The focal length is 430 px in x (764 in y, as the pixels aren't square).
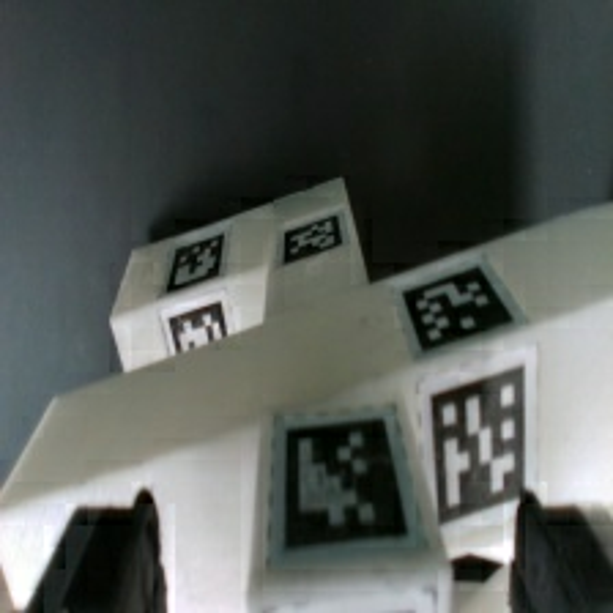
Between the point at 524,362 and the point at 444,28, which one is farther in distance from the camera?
the point at 444,28

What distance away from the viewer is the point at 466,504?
3.96 inches

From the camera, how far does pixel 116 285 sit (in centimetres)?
19.1

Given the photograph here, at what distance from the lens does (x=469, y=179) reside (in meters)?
0.182

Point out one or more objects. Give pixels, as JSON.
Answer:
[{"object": "tagged block", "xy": [343, 488]}]

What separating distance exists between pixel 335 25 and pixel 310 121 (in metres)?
0.023

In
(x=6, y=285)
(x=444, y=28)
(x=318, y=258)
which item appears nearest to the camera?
(x=318, y=258)

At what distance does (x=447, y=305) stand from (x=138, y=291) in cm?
11.4

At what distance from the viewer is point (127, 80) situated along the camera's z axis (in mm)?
172

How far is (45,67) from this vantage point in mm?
171

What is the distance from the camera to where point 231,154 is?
17.9cm

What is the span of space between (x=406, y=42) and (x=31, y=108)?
0.151 m

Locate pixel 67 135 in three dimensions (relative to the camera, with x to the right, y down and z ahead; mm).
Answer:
(-99, -38, 177)

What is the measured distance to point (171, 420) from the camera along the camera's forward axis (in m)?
0.102

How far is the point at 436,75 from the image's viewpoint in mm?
173

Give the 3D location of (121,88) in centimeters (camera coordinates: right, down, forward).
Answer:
(-7.5, -4.8, 17.3)

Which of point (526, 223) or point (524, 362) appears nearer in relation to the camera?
point (524, 362)

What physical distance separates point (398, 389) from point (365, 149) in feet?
0.319
